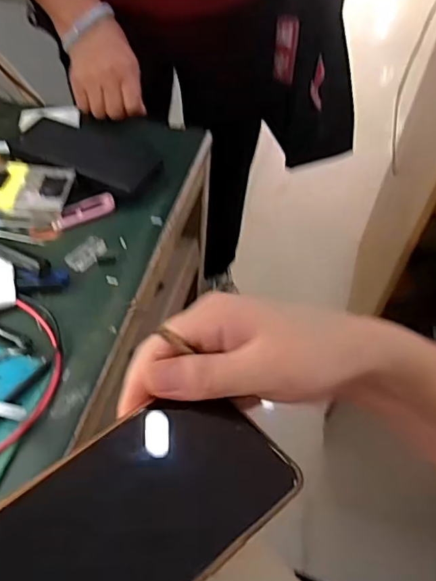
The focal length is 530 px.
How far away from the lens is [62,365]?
1.395 ft

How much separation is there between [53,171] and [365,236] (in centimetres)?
118.2

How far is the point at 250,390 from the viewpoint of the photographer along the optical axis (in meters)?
0.266

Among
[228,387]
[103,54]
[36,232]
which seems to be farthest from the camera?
[103,54]

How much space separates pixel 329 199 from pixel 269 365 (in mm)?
1466

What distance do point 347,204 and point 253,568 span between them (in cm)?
125.5

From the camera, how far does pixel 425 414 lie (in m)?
0.306

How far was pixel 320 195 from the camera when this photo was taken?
168.1cm

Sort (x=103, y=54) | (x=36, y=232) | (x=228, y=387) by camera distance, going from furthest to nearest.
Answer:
(x=103, y=54), (x=36, y=232), (x=228, y=387)

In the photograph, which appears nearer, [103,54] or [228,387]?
[228,387]

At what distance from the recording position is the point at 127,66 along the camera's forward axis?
60.6 cm

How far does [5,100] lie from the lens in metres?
0.675

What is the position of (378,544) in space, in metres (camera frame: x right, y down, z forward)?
(0.308, 0.502, 1.083)

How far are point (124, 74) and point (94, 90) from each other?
0.127 ft

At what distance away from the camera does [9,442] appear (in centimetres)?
37.9

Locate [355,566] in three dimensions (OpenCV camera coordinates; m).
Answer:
(0.269, 0.556, 1.099)

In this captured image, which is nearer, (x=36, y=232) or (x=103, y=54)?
(x=36, y=232)

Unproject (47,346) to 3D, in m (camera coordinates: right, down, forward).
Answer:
(-0.146, 0.048, 0.433)

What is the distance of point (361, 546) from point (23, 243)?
93.9 cm

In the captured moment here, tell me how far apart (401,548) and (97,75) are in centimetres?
99.8

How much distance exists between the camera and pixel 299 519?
110.5 cm

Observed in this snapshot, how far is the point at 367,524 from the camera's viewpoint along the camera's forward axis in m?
1.096
